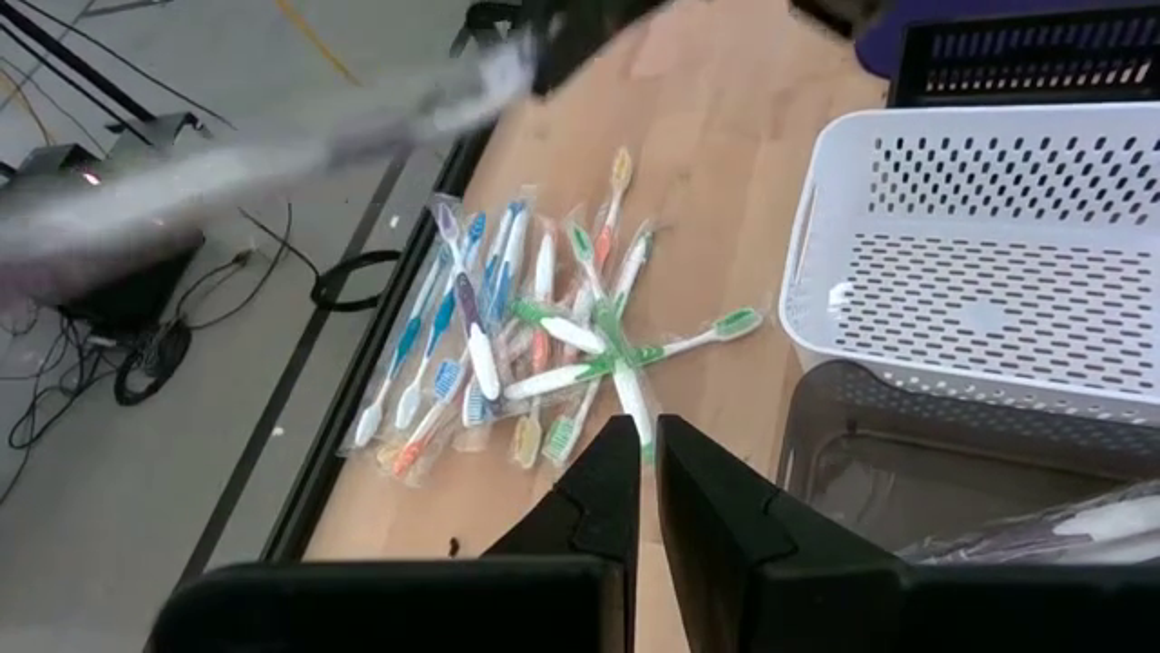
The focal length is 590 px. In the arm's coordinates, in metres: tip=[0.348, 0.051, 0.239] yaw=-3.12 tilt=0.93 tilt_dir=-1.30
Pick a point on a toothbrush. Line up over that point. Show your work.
Toothbrush: pixel (412, 396)
Where the gripper would land: (748, 595)
Gap right in the picture ~ -0.207 m
Gap up in the picture ~ 0.131 m
Picture right, in the arm's axes = (cos(yaw), sin(yaw)) = (cos(-3.12), sin(-3.12)) = (-1.000, -0.022)
Picture up, in the arm's axes = (-sin(yaw), cos(yaw)) = (0.022, -1.000)
Move = gap right * picture right + gap up * picture up = -0.207 * (-1.000, -0.022) + 0.131 * (0.022, -1.000) = (0.210, -0.126) m
Target = tip + move = (0.348, 0.051) + (0.210, -0.126) = (0.558, -0.075) m
Length of the move = sqrt(0.210**2 + (-0.126)**2) = 0.245 m
Lined up before moving (within 0.02 m)? 0.245 >= 0.02, so no
